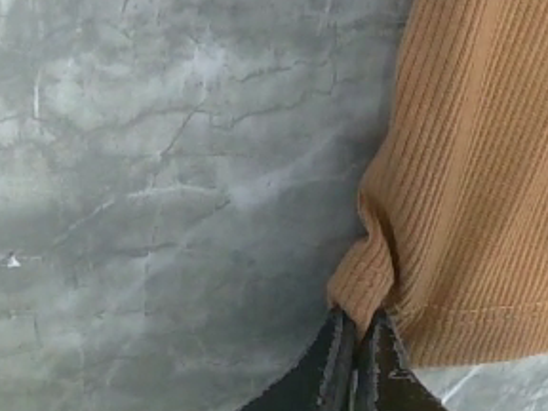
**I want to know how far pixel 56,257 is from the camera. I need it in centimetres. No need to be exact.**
13

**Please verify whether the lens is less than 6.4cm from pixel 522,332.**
nope

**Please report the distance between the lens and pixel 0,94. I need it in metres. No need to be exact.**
0.12

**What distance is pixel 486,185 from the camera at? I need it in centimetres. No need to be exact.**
14

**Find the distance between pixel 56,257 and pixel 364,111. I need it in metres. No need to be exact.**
0.06

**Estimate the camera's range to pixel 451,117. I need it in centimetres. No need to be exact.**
13

